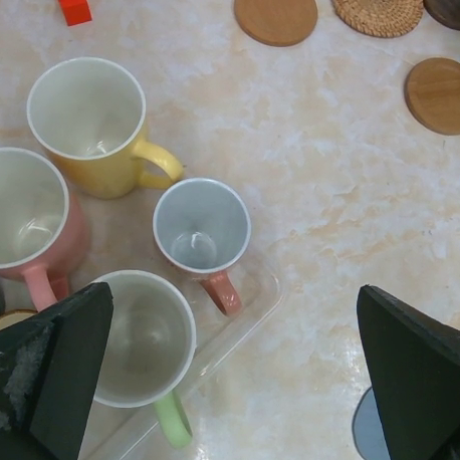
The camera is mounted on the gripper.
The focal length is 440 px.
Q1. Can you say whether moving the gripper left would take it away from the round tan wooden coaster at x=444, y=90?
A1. yep

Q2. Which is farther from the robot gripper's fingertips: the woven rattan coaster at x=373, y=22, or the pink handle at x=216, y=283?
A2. the woven rattan coaster

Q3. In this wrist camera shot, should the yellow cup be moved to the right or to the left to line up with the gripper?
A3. right

